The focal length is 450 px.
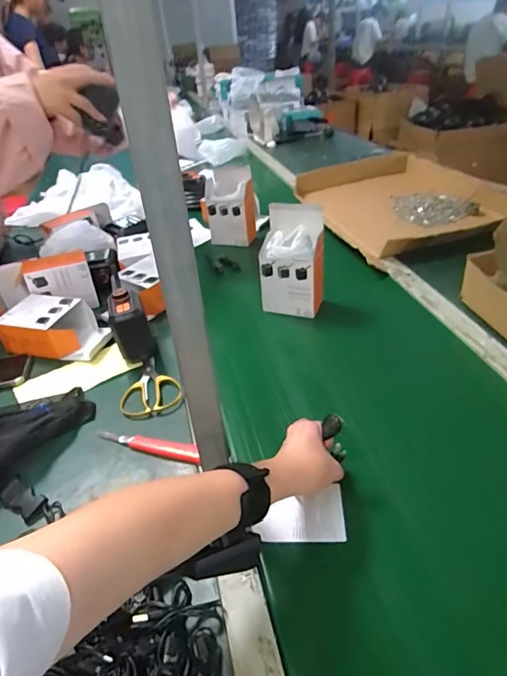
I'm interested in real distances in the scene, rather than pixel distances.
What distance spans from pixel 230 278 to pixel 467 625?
30.97 inches

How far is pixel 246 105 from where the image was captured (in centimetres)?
199.7

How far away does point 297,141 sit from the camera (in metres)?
1.927

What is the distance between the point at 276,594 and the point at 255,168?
1.617m

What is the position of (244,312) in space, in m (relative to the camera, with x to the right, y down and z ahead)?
(-0.021, -0.063, 1.078)

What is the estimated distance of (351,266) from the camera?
2.927 ft

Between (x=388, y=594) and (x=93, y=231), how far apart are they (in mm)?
858

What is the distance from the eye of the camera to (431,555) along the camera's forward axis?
0.500m

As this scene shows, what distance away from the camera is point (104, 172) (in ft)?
4.658

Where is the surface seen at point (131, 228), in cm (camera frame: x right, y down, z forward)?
(-29.1, -26.2, 107.2)

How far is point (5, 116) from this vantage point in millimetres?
695

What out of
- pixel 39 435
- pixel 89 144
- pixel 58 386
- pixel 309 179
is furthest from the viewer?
pixel 309 179

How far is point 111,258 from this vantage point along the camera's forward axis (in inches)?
38.27

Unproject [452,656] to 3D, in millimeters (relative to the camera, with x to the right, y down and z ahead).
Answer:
(192, 308, 435)

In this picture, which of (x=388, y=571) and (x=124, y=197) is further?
(x=124, y=197)

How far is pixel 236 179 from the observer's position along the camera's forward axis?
108.7cm

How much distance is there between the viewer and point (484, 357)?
0.663 m

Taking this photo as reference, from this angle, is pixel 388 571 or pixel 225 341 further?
pixel 225 341

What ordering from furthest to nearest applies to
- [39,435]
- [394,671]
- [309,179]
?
[309,179] > [39,435] > [394,671]

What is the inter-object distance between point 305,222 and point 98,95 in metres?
0.412

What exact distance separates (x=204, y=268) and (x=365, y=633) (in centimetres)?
77.1

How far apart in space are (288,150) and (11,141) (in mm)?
1353

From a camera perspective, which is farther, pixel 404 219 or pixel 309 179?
pixel 309 179
